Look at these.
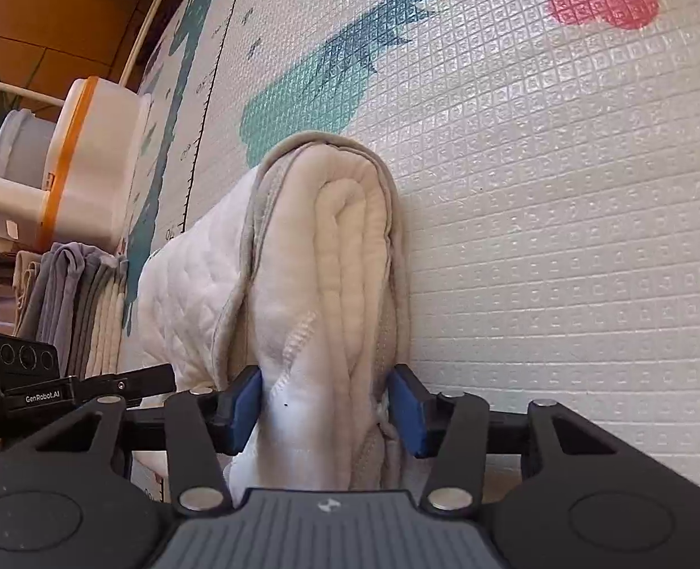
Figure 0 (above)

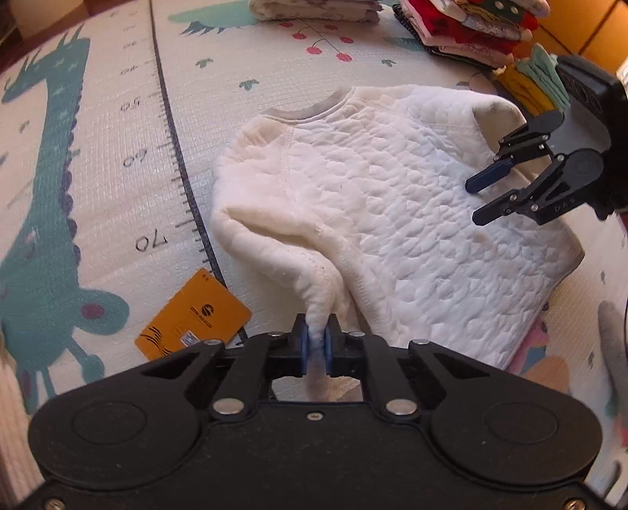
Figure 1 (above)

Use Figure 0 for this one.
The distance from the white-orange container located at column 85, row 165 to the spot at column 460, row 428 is 824 millimeters.
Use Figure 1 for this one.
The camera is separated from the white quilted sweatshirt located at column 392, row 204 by 225 millimeters.
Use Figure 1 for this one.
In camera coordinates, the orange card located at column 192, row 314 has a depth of 196 millimeters.
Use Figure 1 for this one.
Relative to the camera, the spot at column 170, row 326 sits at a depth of 189 millimeters.
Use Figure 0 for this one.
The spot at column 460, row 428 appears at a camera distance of 79 millimeters.
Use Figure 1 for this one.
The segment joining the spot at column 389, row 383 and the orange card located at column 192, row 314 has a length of 169 millimeters.
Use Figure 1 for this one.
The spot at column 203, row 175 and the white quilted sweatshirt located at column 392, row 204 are 165 millimeters apart.
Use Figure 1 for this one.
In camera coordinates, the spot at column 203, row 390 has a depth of 68 millimeters.
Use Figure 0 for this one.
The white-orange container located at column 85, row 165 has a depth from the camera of 665 millimeters.
